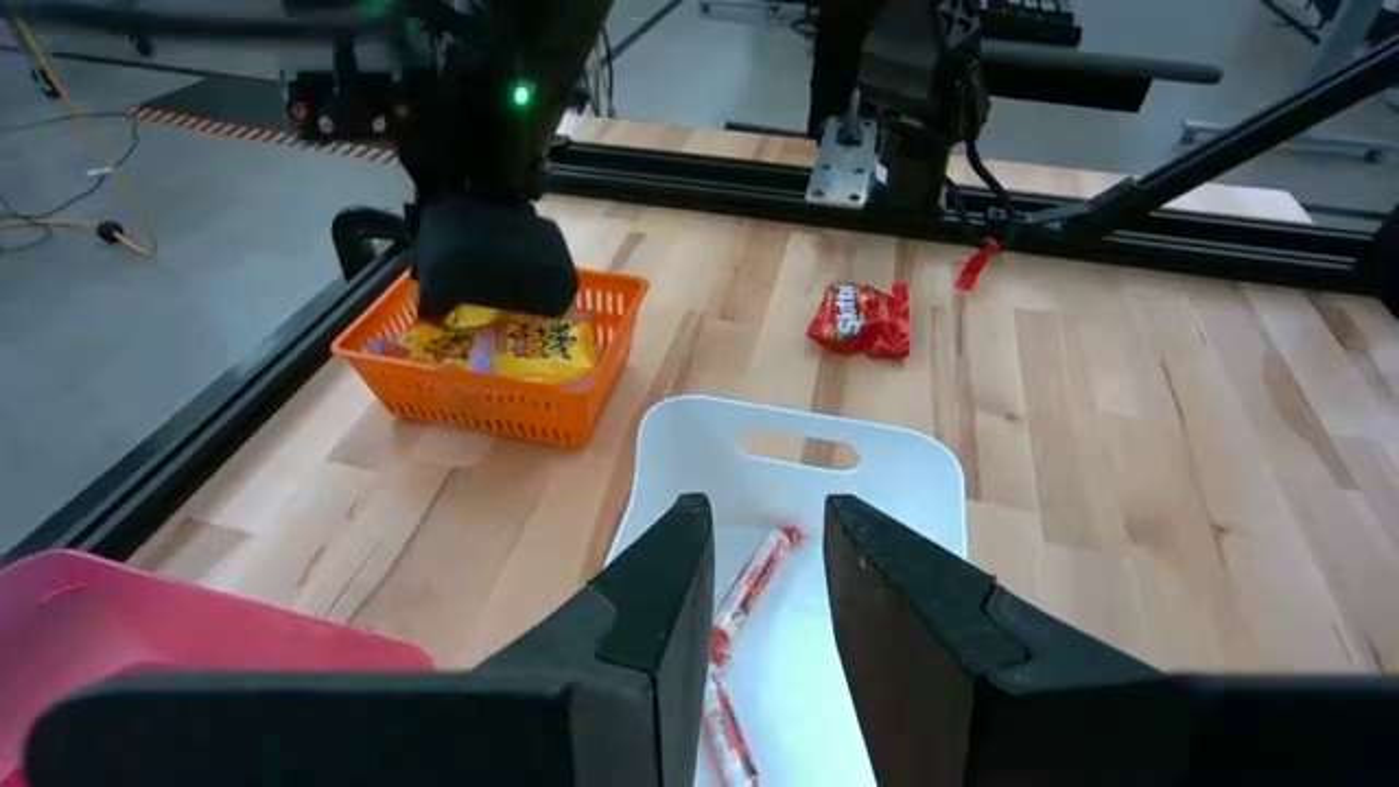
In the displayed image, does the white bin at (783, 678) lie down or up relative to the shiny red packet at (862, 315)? down
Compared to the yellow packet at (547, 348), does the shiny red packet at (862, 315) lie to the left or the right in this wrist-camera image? right
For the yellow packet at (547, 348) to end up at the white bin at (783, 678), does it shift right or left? right
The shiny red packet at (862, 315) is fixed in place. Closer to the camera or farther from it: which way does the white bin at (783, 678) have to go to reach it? farther
